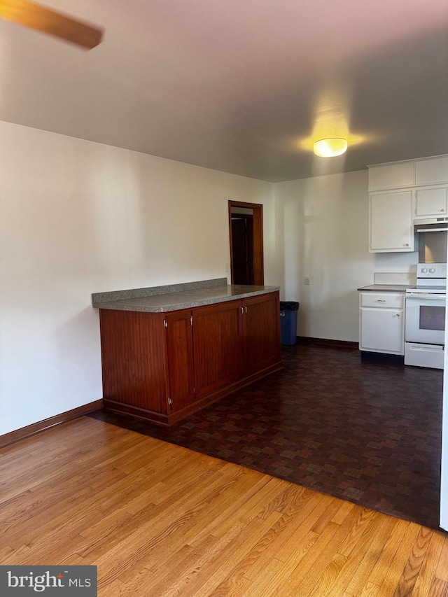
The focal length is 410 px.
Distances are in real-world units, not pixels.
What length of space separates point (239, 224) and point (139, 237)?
3.04m

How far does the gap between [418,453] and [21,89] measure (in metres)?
3.33

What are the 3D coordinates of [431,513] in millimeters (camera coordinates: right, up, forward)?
(1043, -1079, 2059)

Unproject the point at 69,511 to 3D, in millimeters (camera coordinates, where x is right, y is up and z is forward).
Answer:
(-823, -1139, 2186)

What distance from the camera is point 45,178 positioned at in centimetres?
322

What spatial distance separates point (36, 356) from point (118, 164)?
1851mm

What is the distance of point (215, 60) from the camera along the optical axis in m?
2.11

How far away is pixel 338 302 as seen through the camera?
570 centimetres

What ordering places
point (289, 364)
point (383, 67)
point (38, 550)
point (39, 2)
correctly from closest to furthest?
1. point (39, 2)
2. point (38, 550)
3. point (383, 67)
4. point (289, 364)

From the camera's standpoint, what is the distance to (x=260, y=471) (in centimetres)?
251

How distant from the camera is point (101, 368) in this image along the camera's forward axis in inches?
145

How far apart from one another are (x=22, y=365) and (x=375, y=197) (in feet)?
13.8

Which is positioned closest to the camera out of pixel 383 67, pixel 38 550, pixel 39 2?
pixel 39 2

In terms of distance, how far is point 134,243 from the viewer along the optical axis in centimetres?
395

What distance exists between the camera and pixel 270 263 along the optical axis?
20.3 ft

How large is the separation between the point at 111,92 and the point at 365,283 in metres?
4.05

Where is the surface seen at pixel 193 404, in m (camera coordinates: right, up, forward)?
(-0.26, -0.91, 3.51)

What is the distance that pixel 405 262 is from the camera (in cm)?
512

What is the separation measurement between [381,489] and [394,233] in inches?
134

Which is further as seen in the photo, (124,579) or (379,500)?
(379,500)

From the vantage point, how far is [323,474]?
2445mm

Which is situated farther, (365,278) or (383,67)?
(365,278)

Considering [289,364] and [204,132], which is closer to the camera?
[204,132]
